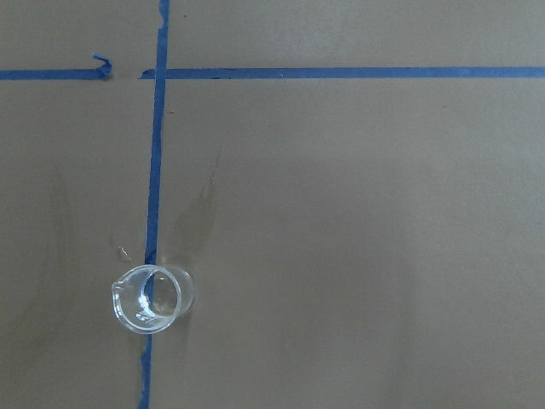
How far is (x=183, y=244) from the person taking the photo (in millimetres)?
350

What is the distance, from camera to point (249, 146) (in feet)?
1.176

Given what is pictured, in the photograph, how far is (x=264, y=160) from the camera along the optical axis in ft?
1.169

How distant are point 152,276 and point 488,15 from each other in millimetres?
390

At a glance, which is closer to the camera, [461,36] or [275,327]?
[275,327]

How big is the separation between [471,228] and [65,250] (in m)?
0.359

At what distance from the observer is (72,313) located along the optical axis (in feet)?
1.133

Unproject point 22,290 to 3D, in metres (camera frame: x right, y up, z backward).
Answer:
(-0.223, -0.078, -0.349)

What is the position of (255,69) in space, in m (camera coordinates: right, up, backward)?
(-0.016, 0.125, -0.367)

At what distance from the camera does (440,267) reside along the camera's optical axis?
0.341 metres

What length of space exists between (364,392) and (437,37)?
0.324 metres

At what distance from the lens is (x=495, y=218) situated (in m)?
0.345

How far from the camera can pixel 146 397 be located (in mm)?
336

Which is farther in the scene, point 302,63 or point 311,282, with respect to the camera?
point 302,63

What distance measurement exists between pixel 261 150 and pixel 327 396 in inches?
8.66

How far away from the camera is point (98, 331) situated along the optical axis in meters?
0.343

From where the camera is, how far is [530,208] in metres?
0.345

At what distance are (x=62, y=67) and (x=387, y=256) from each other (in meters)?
0.348

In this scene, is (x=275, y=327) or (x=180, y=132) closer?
(x=275, y=327)

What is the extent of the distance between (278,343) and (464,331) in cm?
15.8

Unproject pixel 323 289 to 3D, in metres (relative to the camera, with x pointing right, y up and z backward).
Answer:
(0.043, -0.075, -0.342)
